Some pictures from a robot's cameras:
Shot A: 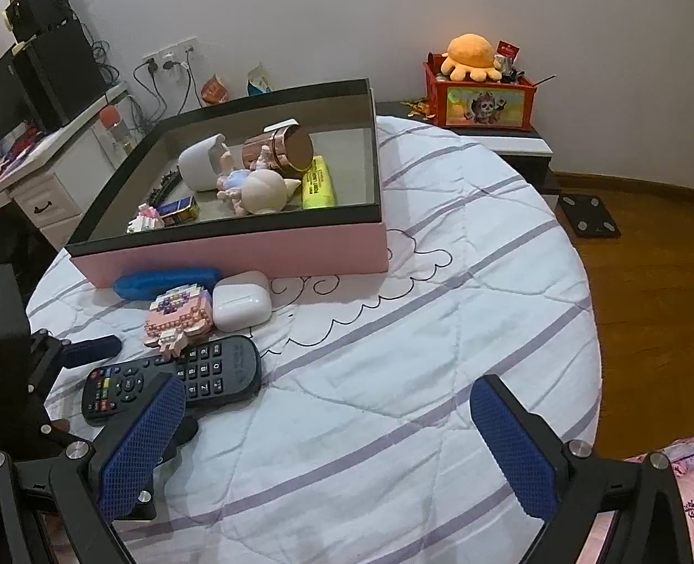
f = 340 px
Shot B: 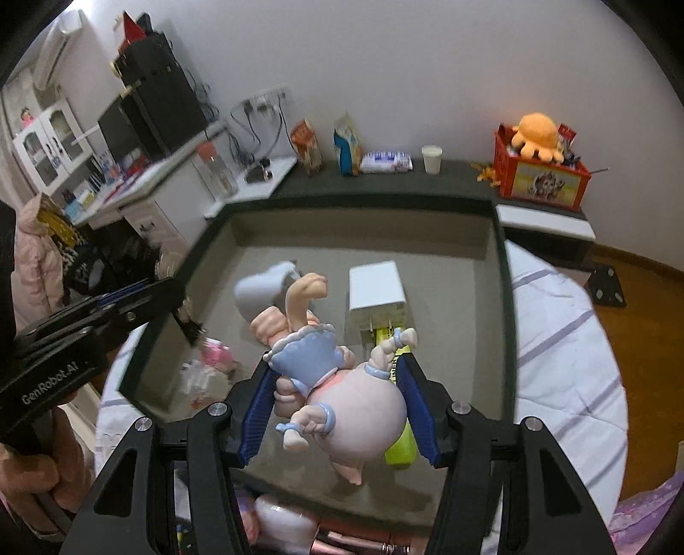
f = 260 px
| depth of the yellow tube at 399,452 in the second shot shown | 5 inches |
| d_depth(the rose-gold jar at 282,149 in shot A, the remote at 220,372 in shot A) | 3 inches |
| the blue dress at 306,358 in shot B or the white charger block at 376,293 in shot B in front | The blue dress |
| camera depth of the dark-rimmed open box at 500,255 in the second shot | 6 inches |
